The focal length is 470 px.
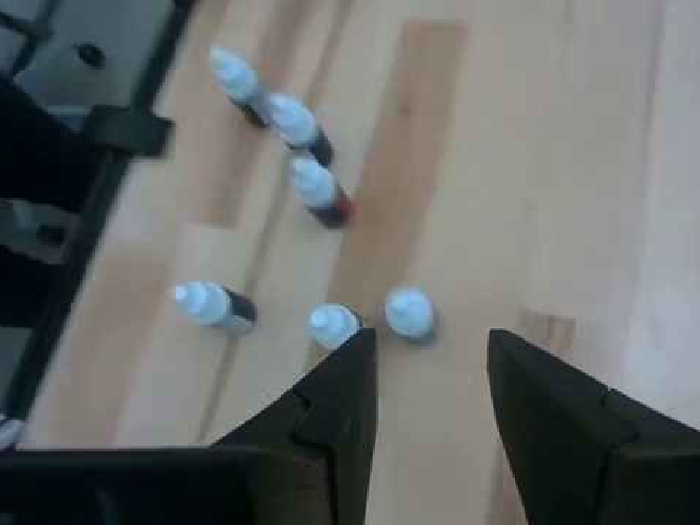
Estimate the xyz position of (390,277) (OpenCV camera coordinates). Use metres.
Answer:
(0.019, 0.007, 0.223)

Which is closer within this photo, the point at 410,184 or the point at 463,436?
the point at 463,436

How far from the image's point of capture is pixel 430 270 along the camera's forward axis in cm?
21.8

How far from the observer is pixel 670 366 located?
177 millimetres

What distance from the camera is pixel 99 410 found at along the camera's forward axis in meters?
0.246

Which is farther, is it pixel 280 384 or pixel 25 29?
pixel 25 29

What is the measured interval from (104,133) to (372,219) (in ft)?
0.572

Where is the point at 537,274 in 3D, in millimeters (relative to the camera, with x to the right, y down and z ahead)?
(83, 5, 203)

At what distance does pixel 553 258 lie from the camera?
0.203m

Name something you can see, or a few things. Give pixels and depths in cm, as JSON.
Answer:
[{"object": "loose bottles", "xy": [331, 324], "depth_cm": 17.9}]

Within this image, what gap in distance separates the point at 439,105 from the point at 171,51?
7.12 inches

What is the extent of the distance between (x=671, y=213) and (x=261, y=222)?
0.195 m

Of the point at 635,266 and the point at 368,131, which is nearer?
the point at 635,266

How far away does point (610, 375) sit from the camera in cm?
18.3

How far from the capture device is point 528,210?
21.3 cm

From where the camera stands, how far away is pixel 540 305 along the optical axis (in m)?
0.199

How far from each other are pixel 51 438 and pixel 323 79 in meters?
0.236

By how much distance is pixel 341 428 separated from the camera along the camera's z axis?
0.210 feet
